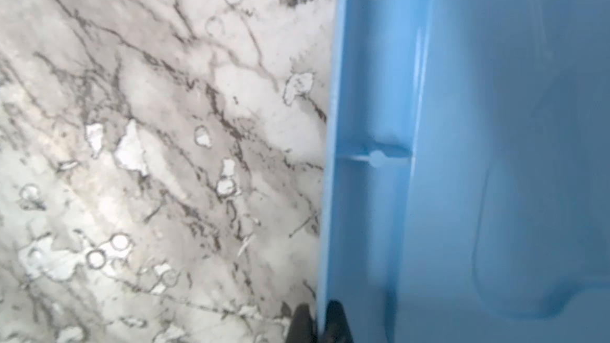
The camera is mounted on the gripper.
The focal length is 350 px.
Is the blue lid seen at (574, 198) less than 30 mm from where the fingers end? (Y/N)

N.

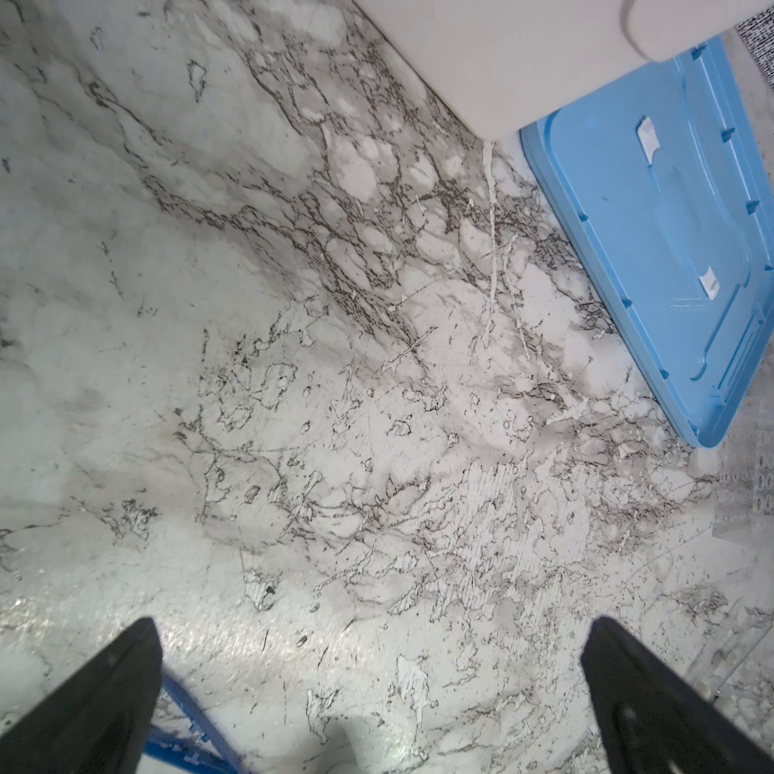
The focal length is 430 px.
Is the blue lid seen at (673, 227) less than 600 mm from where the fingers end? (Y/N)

Y.

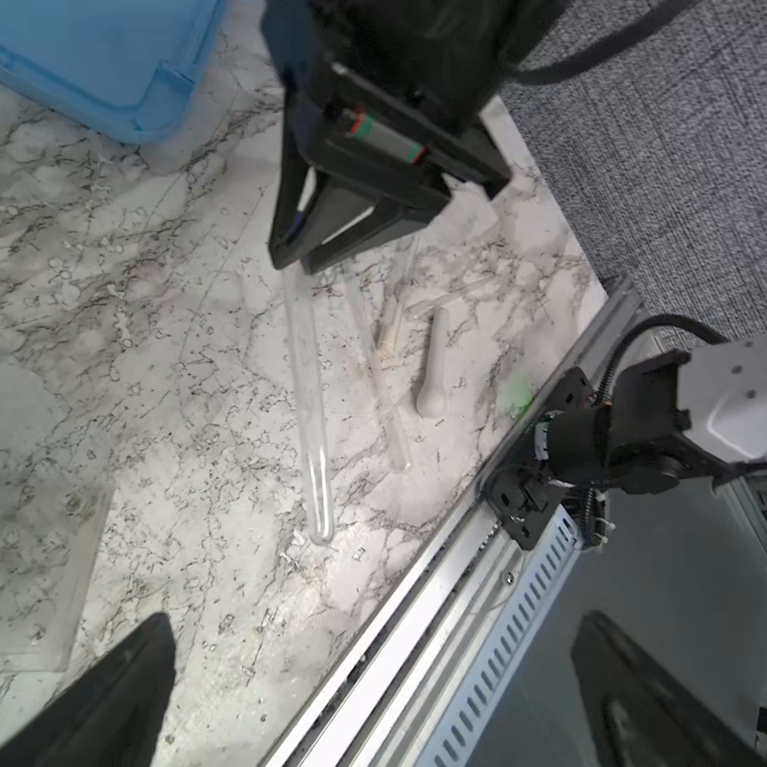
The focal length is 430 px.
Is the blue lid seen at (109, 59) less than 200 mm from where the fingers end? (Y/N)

N.

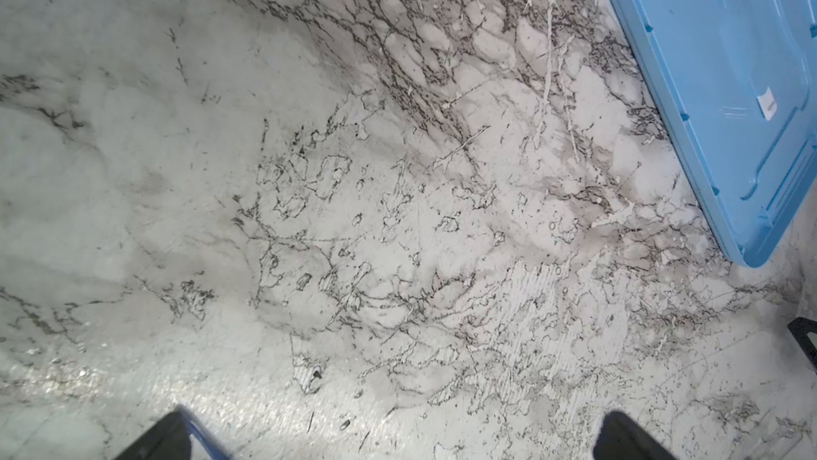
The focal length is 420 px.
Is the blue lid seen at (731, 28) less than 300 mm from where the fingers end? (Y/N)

N.

